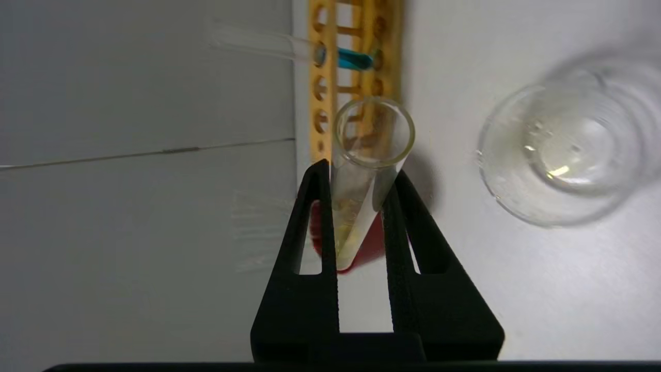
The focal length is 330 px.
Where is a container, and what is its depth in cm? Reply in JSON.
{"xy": [491, 170], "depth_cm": 27.1}
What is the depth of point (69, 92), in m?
0.360
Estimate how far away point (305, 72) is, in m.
0.474
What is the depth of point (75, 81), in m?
0.360
